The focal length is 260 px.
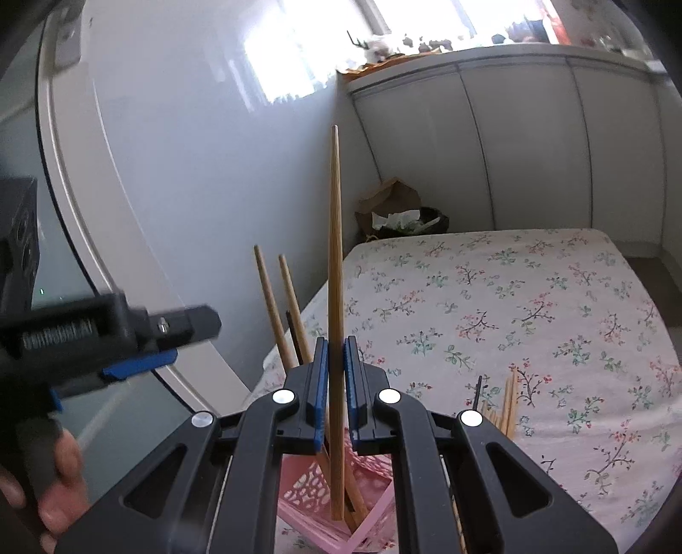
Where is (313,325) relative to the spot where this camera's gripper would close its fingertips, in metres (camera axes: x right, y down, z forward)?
(-0.036, 0.032, 0.276)

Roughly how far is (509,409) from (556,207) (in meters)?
0.815

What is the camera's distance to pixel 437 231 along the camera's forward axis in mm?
657

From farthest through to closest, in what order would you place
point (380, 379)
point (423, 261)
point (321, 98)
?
point (321, 98)
point (423, 261)
point (380, 379)

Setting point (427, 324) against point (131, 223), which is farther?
point (427, 324)

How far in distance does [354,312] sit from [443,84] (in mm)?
770

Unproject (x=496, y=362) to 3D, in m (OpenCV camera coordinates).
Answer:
(0.177, 0.089, 0.241)

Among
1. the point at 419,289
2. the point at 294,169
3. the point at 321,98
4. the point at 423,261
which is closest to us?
the point at 419,289

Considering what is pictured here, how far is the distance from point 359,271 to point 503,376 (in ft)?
1.084

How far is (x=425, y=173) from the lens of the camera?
0.832 m

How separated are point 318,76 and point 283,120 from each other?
27.6cm

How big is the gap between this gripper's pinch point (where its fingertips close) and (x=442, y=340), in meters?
0.218

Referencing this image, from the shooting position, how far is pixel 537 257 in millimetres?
341

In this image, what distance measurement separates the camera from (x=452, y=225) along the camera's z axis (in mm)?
891

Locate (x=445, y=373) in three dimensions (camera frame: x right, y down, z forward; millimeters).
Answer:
(120, 101, 259)

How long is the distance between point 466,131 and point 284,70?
1.916 feet

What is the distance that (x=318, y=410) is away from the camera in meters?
0.074

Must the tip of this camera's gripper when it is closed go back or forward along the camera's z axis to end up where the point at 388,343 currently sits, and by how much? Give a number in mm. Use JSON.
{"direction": "forward", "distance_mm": 202}

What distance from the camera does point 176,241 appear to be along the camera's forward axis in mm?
374

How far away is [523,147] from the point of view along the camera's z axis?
59.2 cm

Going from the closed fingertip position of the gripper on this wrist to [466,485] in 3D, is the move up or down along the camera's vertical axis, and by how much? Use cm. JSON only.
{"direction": "down", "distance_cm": 1.6}

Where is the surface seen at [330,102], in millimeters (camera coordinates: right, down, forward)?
(-19, -569, 693)

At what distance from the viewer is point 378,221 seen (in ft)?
2.510

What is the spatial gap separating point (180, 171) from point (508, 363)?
55.1 centimetres

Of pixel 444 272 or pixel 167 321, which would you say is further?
pixel 444 272

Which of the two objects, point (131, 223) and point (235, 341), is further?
point (235, 341)

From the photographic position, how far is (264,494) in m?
0.042
